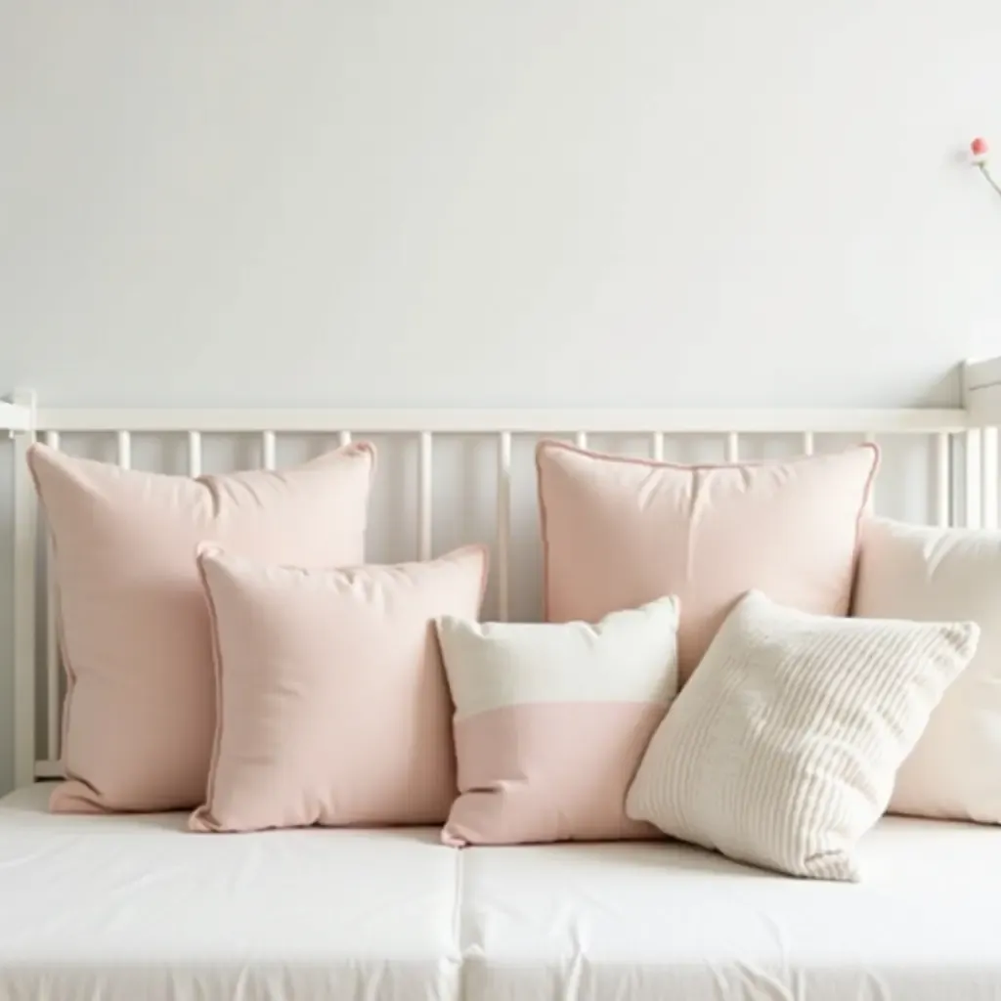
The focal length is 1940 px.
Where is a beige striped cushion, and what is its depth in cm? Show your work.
Position in the image: (794, 733)
Edges: (662, 829), (974, 625)
Span in pixels = √((974 − 662)² + (829 − 625)²) = 373 px
Real span ≈ 47.5 cm
Depth = focal length × real span ÷ span in pixels = 1940 × 47.5 ÷ 373 = 247.1 cm
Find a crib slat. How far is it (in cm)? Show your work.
Position in the image: (51, 638)
Edges: (51, 431), (51, 759)
Span in pixels = 759 − 431 = 328 px
Real span ≈ 49.8 cm
Depth = focal length × real span ÷ span in pixels = 1940 × 49.8 ÷ 328 = 294.5 cm
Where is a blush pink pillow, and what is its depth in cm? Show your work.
Position in the image: (167, 606)
Edges: (56, 809), (239, 473)
Span in pixels = √((239 − 56)² + (809 − 473)²) = 383 px
Real span ≈ 53.7 cm
Depth = focal length × real span ÷ span in pixels = 1940 × 53.7 ÷ 383 = 272.0 cm
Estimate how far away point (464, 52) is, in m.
2.999
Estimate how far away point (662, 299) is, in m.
3.028
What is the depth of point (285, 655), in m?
2.603
